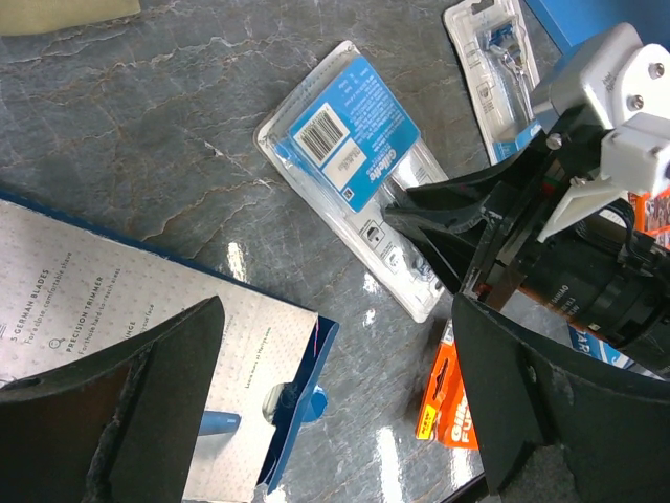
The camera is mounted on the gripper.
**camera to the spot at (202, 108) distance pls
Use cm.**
about 23.0 cm

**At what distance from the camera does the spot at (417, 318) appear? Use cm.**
about 33.2 cm

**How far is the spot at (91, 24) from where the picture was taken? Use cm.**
about 19.9 cm

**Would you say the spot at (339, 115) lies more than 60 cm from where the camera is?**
nope

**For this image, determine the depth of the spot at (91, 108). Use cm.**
about 20.1 cm

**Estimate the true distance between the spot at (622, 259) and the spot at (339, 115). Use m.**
about 0.175 m

